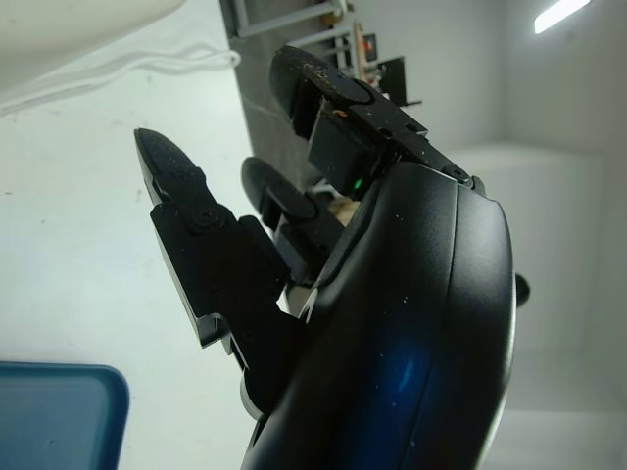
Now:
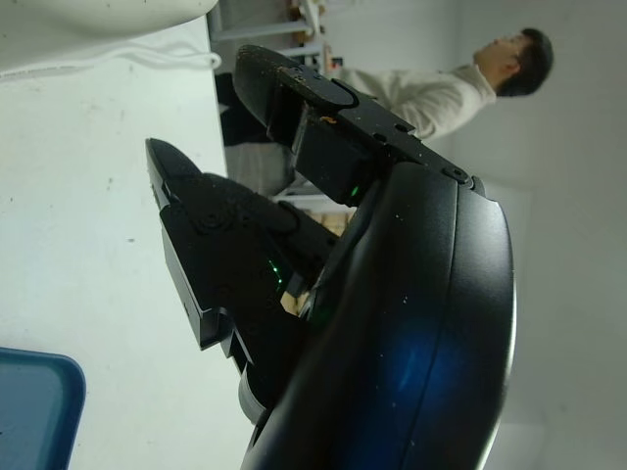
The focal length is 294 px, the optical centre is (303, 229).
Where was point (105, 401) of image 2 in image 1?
[151, 404]
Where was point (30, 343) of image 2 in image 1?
[74, 355]
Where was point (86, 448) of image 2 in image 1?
[136, 450]
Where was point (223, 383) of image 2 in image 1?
hidden
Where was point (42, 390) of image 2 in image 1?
[88, 398]
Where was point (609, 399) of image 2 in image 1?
out of view
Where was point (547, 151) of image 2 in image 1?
[617, 108]
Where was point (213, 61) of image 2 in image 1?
[232, 58]
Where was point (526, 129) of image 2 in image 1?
[591, 86]
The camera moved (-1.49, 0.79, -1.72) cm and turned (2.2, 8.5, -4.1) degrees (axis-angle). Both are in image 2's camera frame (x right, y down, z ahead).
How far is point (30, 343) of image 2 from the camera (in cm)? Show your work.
Match in image 1: (74, 355)
Lens distortion: small
Corrected for the turn = (74, 355) rotated by (-2.2, -8.5, 4.1) degrees = (-22, 367)
Disparity in x = -22 − 30 = -52 px
Pixels from centre = -22 − 303 = -325 px
Depth = (focal length × move right − pixels from centre × move ahead) ÷ disparity = (294 × (-1.49) − (-325) × (-1.72)) ÷ (-52) = (-438.06 − 559) ÷ (-52) = -997.06 ÷ (-52) = 19.2 cm
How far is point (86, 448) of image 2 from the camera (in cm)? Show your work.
Match in image 1: (136, 450)
Lens distortion: too large to triangulate
Depth by eye ≈ 23.6 cm
